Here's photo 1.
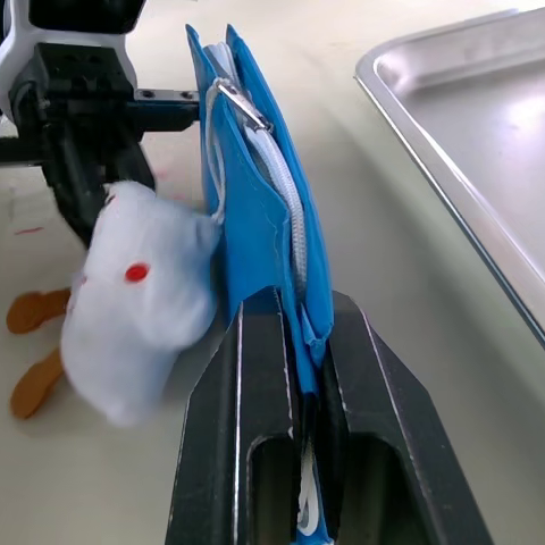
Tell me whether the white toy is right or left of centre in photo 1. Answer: Left
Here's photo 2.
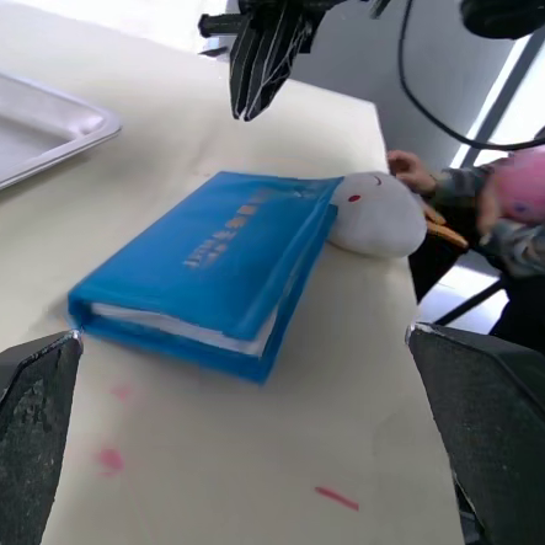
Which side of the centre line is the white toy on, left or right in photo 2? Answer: Right
